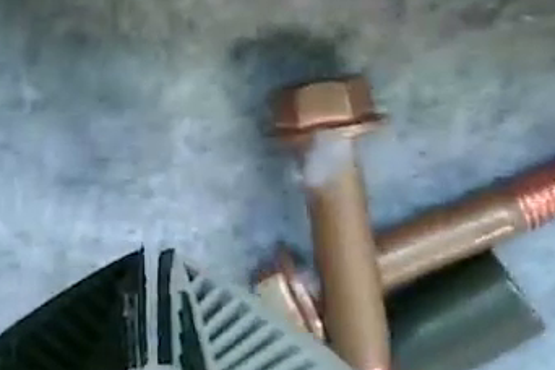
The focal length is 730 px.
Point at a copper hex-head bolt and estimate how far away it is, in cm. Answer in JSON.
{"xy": [318, 116], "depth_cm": 11.3}
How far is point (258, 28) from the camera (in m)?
0.116
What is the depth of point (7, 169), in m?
0.127
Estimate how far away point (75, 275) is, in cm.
13.7
